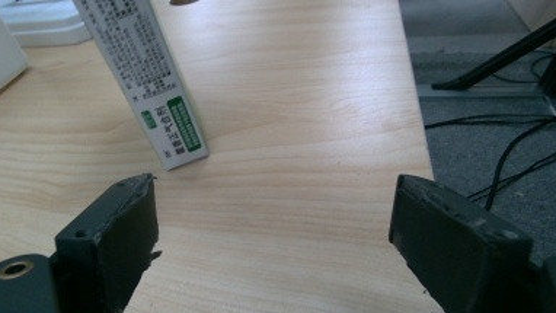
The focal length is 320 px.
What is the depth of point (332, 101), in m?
0.21
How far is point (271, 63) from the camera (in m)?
0.26
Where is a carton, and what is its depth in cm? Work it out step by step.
Location: (147, 80)
Endpoints: (121, 88), (173, 62)
Size in the image = sqrt((173 - 121)**2 + (88 - 62)**2) = 58 px
Physical size ~ 2.7 cm
Depth = focal length * physical size / size in the image = 320 * 2.7 / 58 = 14.9 cm
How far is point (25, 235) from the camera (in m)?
0.17
